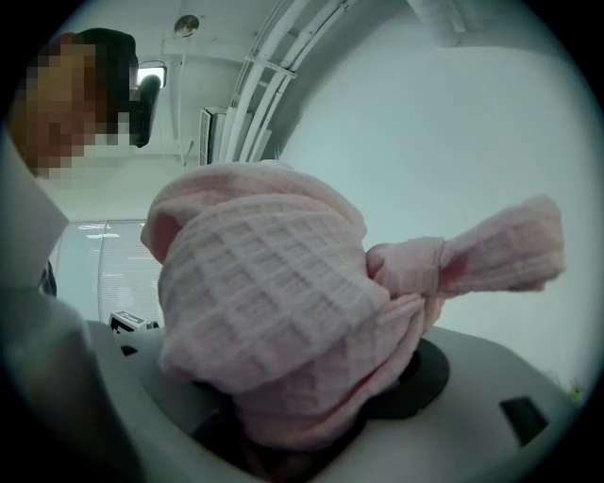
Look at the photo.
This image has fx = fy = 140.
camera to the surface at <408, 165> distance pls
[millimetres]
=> 419
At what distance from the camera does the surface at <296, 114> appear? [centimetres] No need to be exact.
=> 113
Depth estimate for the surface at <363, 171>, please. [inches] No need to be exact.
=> 23
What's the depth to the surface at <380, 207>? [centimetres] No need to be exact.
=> 53
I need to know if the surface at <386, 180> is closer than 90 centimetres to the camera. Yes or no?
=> Yes
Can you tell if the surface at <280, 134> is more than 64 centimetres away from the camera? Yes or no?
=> Yes
